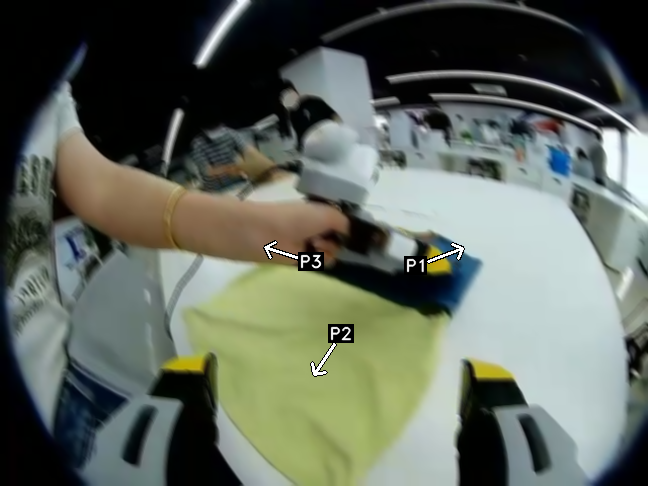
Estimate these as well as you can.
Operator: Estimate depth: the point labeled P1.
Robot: 34.6 centimeters.
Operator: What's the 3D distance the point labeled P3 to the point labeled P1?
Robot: 34.0 centimeters.
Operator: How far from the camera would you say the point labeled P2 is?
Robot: 20.0 centimeters.
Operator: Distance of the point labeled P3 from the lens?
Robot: 17.2 centimeters.
